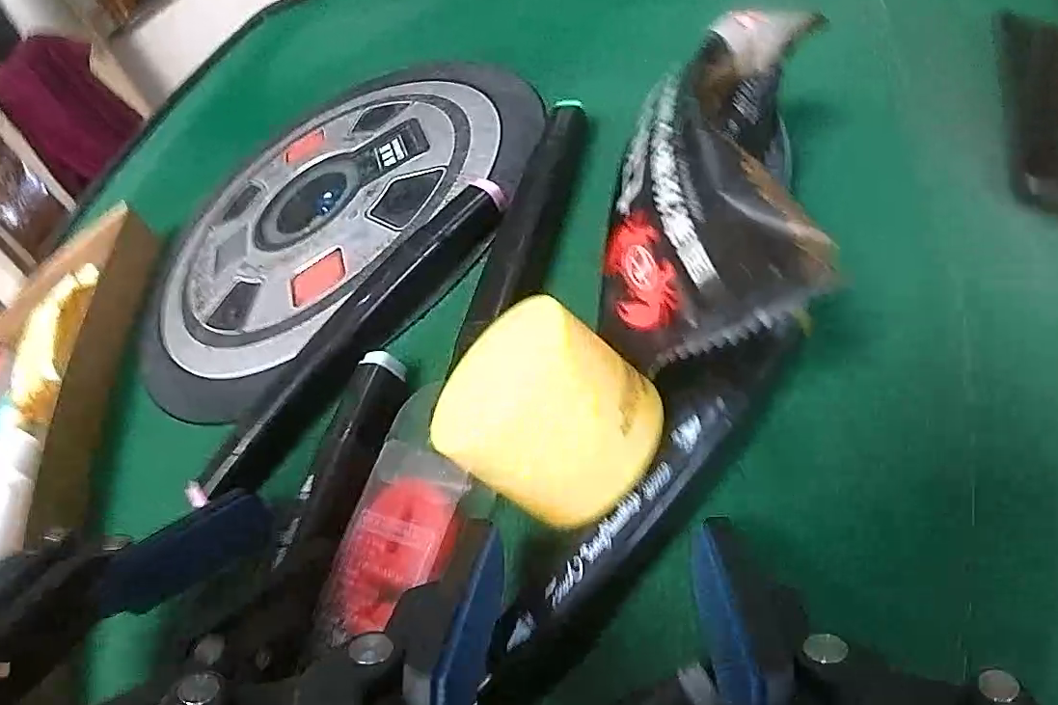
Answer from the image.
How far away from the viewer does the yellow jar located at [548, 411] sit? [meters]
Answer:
about 0.113 m
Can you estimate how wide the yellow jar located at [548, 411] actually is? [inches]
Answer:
about 1.8 in
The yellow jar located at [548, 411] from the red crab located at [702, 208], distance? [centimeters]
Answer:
about 5.0 cm
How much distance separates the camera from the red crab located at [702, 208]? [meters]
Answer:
about 0.114 m
